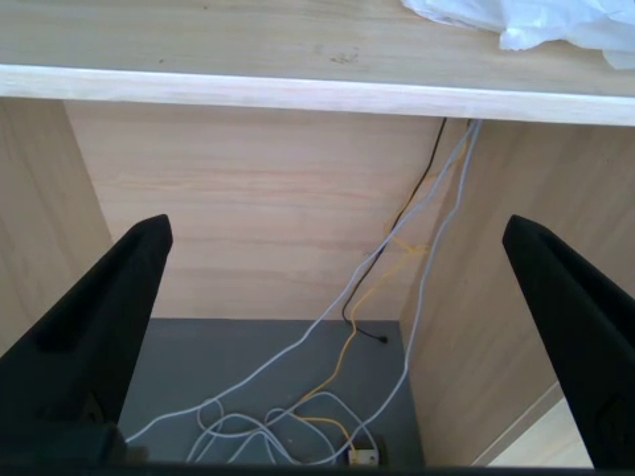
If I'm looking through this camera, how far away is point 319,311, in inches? 47.0 in
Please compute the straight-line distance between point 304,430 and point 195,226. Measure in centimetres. 54.7 cm
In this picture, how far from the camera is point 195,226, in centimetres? 96.1 cm
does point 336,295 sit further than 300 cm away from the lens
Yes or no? no
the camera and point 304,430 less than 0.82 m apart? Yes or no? no
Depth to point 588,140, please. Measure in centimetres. 52.5 cm
